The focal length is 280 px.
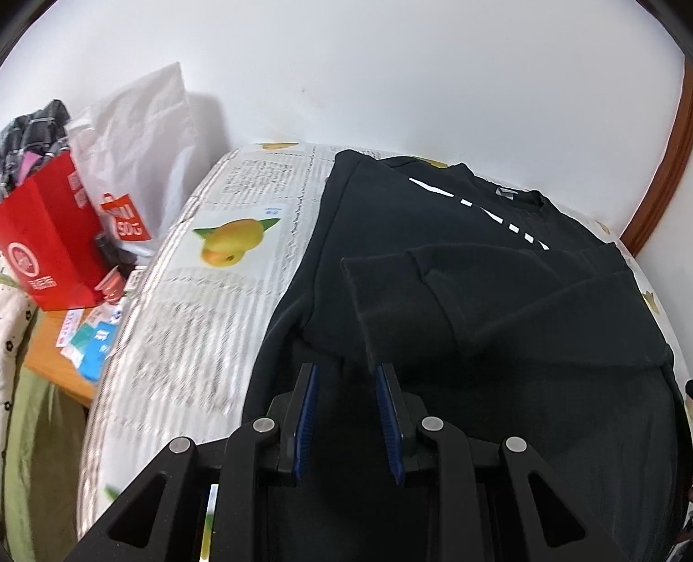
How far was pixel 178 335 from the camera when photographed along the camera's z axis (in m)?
0.17

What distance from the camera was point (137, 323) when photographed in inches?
6.92

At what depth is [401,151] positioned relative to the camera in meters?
0.43

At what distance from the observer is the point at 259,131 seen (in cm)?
40.1

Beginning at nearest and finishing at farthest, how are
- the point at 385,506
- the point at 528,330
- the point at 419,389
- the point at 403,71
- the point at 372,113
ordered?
the point at 385,506 < the point at 419,389 < the point at 528,330 < the point at 403,71 < the point at 372,113

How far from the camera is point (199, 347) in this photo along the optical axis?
0.17m

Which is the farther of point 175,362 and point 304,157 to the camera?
point 304,157

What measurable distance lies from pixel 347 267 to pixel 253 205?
0.14 metres

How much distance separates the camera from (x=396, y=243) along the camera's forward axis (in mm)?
237

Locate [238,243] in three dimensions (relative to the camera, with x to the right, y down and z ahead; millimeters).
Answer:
(-97, -35, 239)

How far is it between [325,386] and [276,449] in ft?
0.29

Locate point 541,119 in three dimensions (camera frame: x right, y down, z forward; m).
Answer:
(0.345, -0.297, 0.350)

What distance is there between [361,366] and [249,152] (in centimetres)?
35.9

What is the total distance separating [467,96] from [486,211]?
21.6 cm

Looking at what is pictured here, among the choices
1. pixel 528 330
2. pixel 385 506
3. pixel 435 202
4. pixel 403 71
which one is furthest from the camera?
pixel 403 71

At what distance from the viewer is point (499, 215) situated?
316 millimetres

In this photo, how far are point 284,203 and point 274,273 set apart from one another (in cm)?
9.9

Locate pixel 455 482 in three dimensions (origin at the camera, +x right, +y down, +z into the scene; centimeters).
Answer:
(2.6, 4.8, 5.0)

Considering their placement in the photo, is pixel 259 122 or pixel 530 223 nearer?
pixel 530 223

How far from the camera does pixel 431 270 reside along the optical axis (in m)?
0.22

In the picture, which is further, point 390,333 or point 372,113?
point 372,113

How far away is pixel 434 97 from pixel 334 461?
472 millimetres

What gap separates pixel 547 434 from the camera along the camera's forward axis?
0.444 feet
